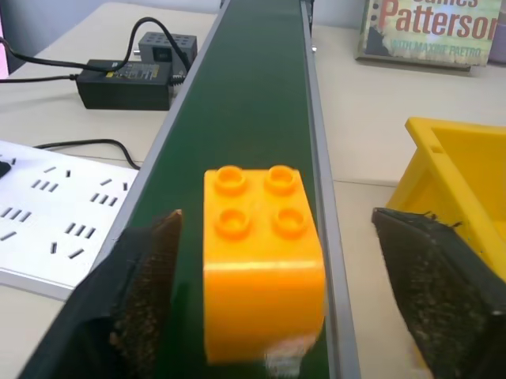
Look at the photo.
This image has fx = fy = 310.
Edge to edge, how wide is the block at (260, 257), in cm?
Roughly 3 cm
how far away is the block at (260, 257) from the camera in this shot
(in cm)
Roughly 8 cm
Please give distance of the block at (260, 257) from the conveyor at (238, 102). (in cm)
Roughly 15 cm
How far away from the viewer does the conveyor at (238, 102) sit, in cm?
Roughly 21 cm
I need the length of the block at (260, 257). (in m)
Roughly 0.06 m
